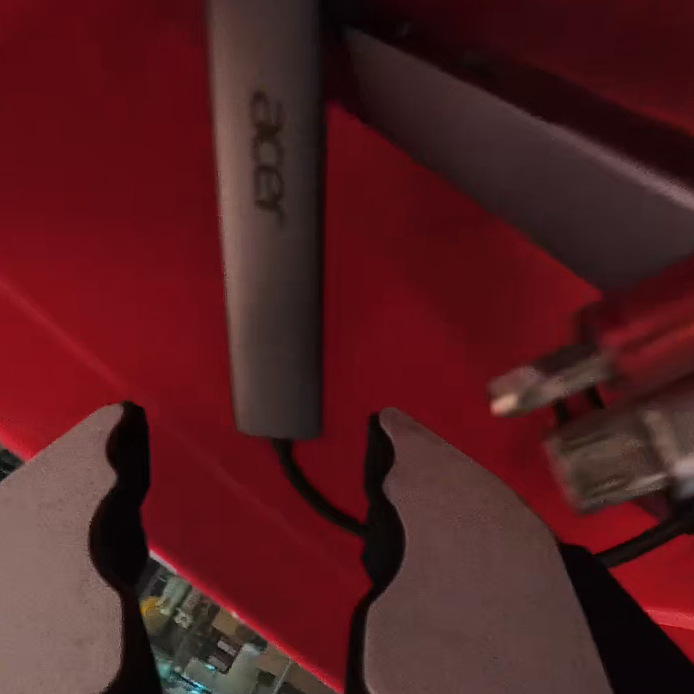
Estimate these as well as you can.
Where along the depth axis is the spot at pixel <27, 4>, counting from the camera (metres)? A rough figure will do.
0.14
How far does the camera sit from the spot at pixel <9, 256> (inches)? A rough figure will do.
6
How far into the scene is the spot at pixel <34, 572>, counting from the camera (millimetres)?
80
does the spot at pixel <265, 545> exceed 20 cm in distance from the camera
no
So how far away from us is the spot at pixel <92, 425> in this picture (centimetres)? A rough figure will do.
11
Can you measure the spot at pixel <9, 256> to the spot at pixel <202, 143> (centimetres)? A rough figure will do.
5
